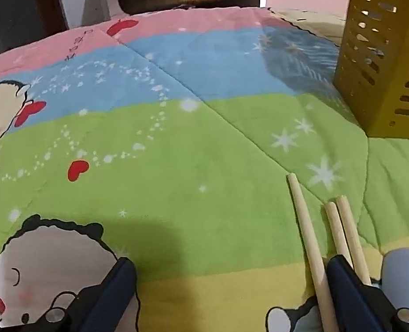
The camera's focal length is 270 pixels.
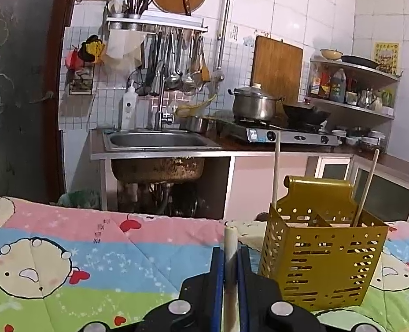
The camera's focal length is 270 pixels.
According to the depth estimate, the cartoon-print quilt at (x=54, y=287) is 30 centimetres from the camera.
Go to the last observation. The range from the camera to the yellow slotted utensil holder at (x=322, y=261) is 29 centimetres.
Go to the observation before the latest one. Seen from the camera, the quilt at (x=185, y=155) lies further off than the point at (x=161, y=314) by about 5 centimetres.
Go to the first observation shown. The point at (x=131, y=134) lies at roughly 16 centimetres from the camera.
